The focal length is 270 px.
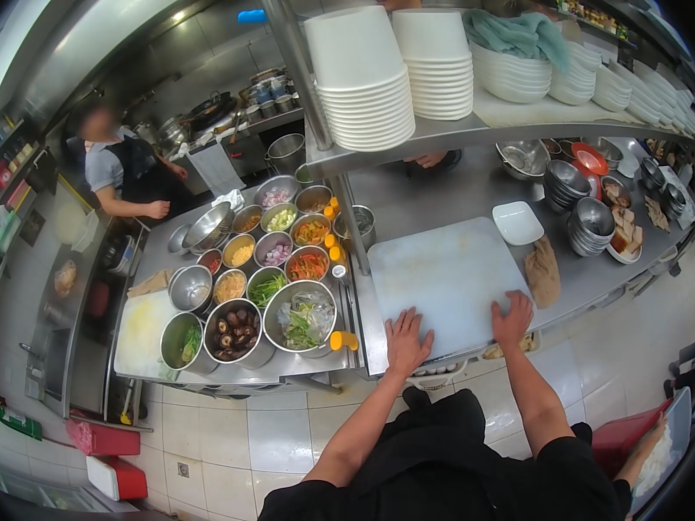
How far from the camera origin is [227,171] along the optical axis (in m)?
1.704

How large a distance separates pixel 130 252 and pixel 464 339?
2047mm

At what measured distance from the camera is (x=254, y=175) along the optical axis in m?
1.734

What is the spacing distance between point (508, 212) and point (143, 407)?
2.221 metres

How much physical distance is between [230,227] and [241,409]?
3.637ft

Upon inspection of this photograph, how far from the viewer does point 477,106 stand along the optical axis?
1.294ft

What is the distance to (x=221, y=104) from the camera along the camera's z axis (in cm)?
153.3

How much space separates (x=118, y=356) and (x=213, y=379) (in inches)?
18.97

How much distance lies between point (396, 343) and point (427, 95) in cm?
48.9

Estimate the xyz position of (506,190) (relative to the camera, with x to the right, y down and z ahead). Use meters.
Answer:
(0.594, -0.255, 0.841)

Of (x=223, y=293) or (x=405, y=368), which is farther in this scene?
(x=223, y=293)

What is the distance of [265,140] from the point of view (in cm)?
153.1

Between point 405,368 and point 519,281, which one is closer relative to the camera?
point 405,368

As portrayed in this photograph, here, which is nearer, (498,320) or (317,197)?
(498,320)

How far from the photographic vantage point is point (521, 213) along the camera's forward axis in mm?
660

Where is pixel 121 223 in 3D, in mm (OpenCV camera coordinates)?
(-1812, -288, 1559)

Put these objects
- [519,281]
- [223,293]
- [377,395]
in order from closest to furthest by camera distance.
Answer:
1. [377,395]
2. [519,281]
3. [223,293]

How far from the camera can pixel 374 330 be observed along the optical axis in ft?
2.122

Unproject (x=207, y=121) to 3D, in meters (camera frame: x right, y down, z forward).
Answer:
(-0.991, -1.000, 1.523)

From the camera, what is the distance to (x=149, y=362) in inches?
26.23

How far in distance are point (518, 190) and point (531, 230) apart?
26.8 centimetres

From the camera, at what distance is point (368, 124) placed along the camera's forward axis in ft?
1.161

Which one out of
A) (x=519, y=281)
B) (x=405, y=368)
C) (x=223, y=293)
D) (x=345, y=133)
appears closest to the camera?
(x=345, y=133)
